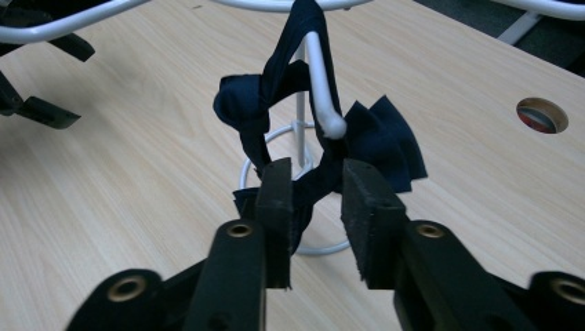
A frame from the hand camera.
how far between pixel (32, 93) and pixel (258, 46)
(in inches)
Estimated: 11.2 inches.

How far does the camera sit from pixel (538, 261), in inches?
9.7 inches from the camera.

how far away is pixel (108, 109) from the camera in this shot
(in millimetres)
Depth: 348 millimetres.

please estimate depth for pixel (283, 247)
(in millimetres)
75 millimetres, roughly.

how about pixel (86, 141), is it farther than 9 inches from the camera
yes

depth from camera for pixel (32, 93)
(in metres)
0.366 metres.

